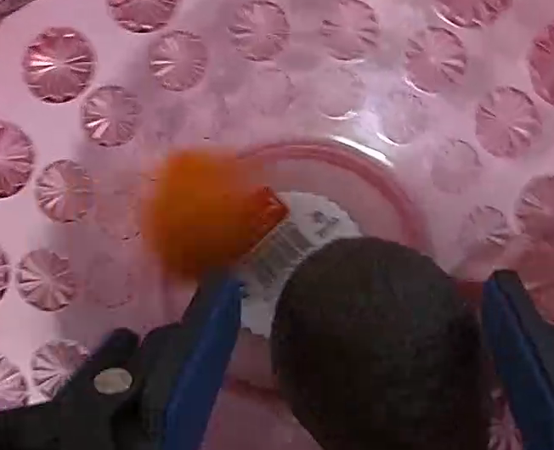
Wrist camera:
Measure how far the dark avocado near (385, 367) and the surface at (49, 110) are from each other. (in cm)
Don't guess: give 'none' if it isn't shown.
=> Roughly 15.1 centimeters
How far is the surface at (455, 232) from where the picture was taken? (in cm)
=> Roughly 17.0 centimeters
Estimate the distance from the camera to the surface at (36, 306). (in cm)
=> Roughly 17.4 centimeters
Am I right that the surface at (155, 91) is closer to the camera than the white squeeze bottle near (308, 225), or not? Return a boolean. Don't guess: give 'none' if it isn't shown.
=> none
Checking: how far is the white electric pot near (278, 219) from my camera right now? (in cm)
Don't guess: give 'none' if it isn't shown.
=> none
